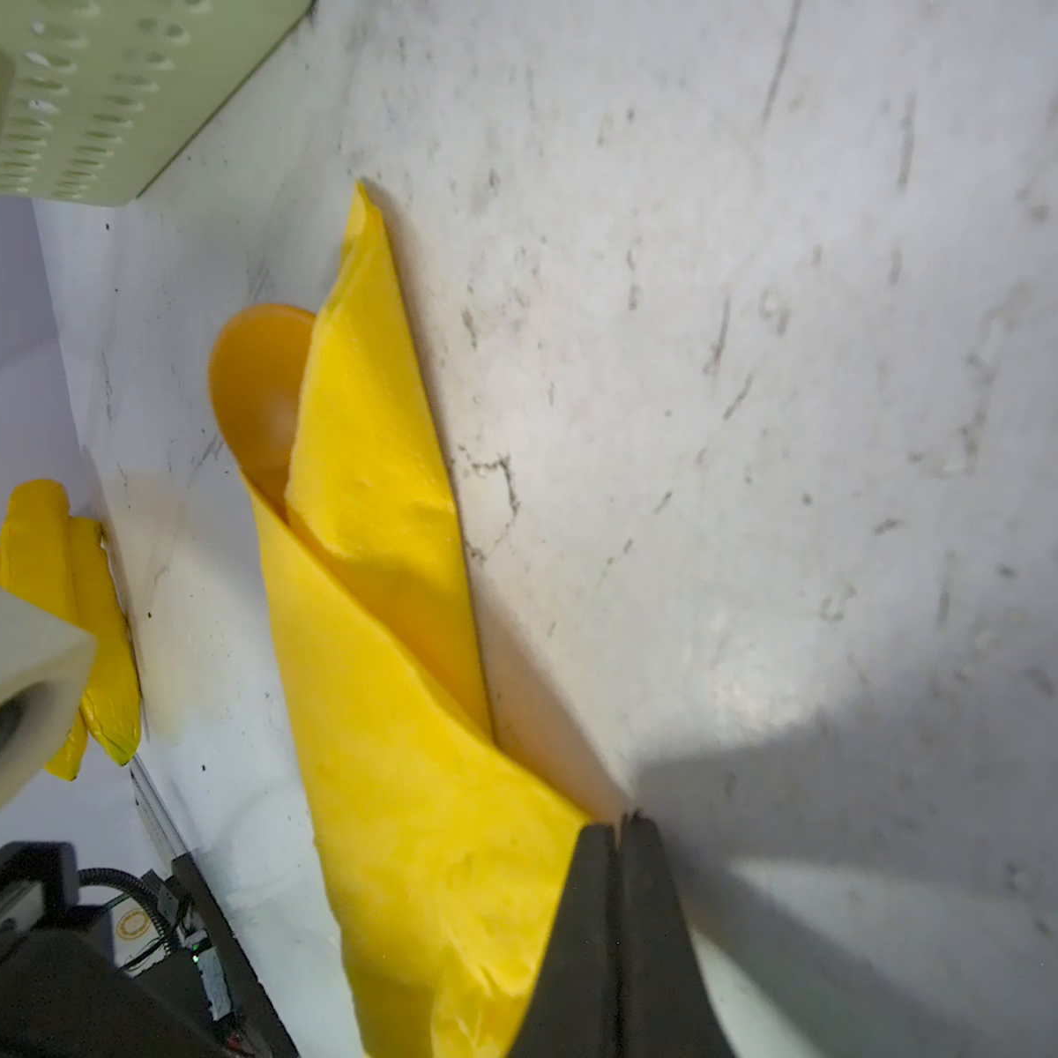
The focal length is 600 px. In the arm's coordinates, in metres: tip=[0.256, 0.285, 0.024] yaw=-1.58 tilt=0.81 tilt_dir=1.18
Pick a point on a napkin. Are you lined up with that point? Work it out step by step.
Napkin: at (398, 733)
Where the gripper would land, going straight down: (634, 827)
Offset right in the image ≈ -0.046 m
Offset up in the image ≈ 0.006 m
Image right, in the arm's axes = (cos(yaw), sin(yaw)) = (cos(-1.58), sin(-1.58)) = (-0.009, -1.000)
Image up, in the arm's axes = (-sin(yaw), cos(yaw)) = (1.000, -0.009)
Move = offset right × image right + offset up × image up = -0.046 × (-0.009, -1.000) + 0.006 × (1.000, -0.009) = (0.006, 0.046) m
Target = tip + move = (0.256, 0.285) + (0.006, 0.046) = (0.262, 0.331) m
Length of the move = √(0.006² + 0.046²) = 0.046 m
Lined up (within 0.02 m)? 0.046 ≥ 0.02, so no
